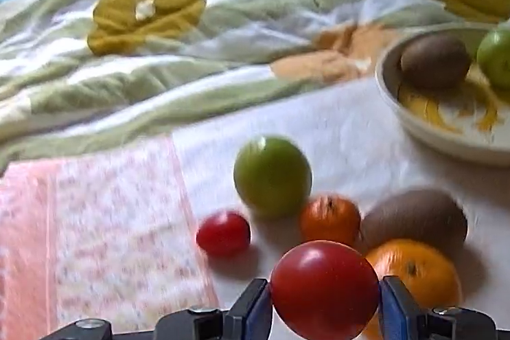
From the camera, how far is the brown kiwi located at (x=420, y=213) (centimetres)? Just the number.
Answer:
30.3
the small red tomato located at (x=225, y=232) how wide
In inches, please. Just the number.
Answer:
1.4
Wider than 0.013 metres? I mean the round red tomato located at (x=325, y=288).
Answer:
yes
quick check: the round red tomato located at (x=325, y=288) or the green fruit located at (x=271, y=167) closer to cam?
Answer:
round red tomato
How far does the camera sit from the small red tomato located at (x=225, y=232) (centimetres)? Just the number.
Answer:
31.8
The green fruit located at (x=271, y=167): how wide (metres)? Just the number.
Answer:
0.051
